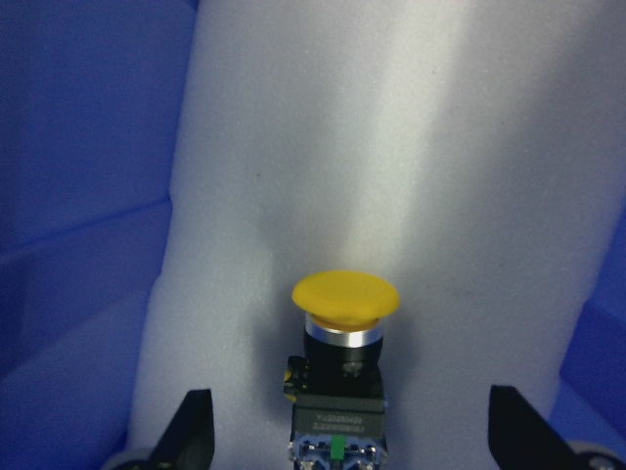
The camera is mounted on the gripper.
The sideways and vertical offset from the gripper's axis to the yellow cap is 0.0 centimeters to the left and 3.3 centimeters up.
Moving straight along its axis, the tool tip reaches the level of the yellow cap after 1.0 centimeters.
